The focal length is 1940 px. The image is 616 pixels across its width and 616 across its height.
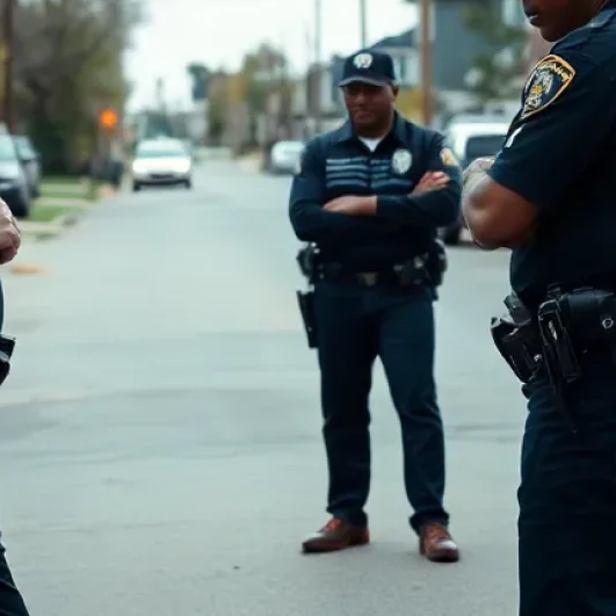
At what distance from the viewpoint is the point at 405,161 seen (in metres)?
7.54

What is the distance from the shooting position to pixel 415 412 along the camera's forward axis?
744 centimetres

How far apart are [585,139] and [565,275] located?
292 mm

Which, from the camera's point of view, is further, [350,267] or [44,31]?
[44,31]

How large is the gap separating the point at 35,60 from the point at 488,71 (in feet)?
61.9

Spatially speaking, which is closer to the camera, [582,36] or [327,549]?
[582,36]

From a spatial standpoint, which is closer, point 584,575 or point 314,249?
point 584,575

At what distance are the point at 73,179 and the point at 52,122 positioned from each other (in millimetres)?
2750

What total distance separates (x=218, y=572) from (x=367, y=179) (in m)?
1.62

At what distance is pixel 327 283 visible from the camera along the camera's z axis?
7.53 meters

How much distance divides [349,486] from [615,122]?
3.97 meters

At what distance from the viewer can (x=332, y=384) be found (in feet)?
24.7

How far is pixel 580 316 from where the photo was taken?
12.3 ft

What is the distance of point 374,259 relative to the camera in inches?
293

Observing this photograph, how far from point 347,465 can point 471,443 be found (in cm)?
278

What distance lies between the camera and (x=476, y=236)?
386cm

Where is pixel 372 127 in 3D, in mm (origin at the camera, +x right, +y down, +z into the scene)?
(255, -709, 7586)

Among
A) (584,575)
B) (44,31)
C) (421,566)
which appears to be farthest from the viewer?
(44,31)

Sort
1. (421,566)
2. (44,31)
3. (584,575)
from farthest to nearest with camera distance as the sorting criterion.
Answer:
(44,31)
(421,566)
(584,575)

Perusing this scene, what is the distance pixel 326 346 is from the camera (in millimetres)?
7494

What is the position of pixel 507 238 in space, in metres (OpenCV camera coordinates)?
(0.39, -0.14, 3.80)

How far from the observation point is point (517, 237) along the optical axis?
12.5 feet

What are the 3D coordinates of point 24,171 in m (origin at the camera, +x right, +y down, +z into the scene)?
(-5.88, -2.84, 40.11)
